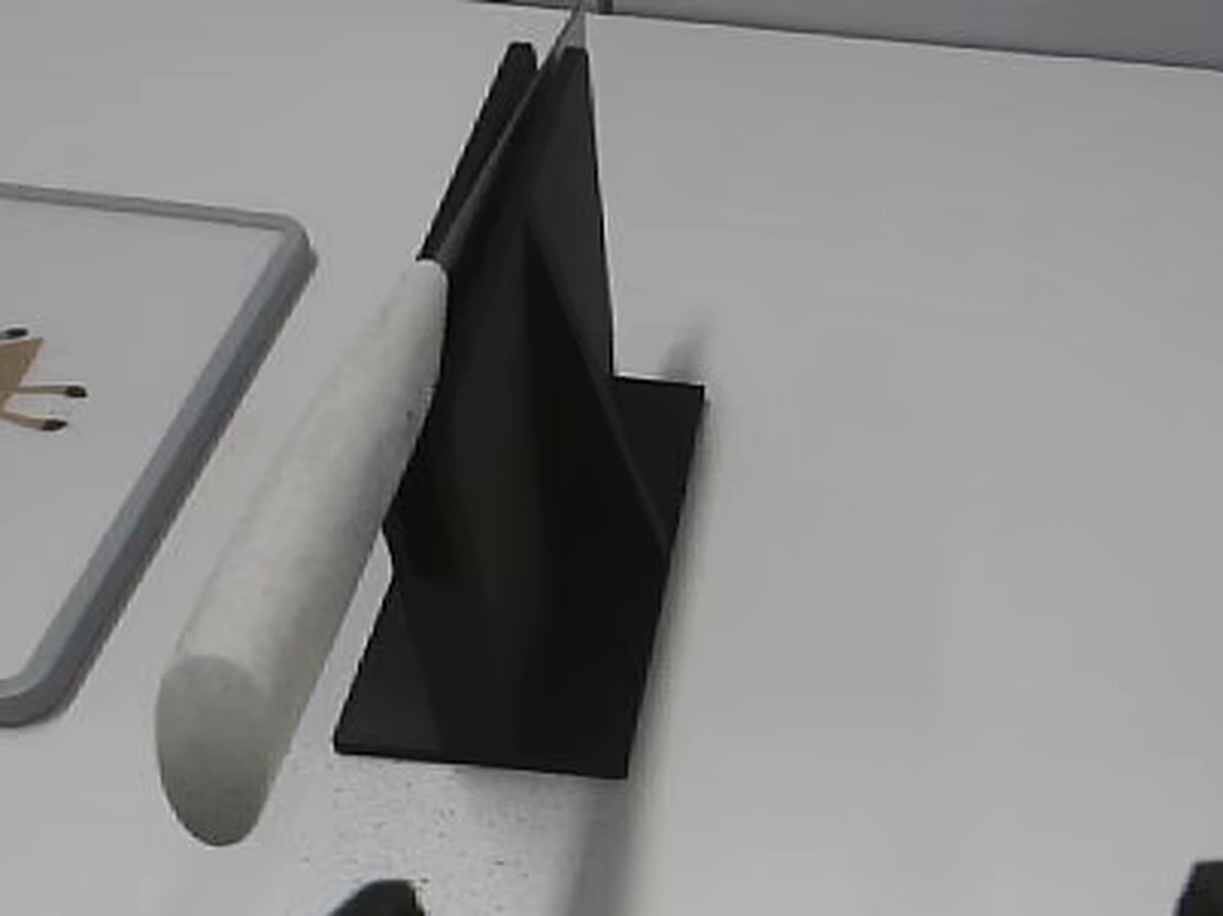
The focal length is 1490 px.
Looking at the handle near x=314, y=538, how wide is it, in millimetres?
23
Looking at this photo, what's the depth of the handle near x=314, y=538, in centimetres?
25.3
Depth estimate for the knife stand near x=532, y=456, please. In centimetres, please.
38.4
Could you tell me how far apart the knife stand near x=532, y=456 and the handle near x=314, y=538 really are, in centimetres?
13.6
